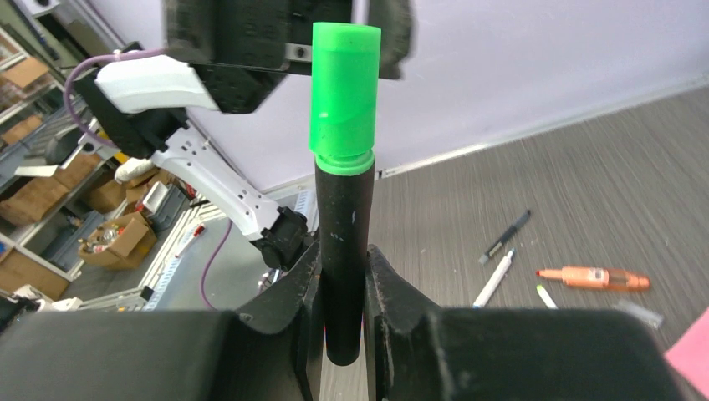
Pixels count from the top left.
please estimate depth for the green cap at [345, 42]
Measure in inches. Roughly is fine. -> Approx. 3 inches
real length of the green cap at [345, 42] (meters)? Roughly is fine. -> Approx. 0.04 meters
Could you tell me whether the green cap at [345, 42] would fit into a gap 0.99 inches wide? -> Yes
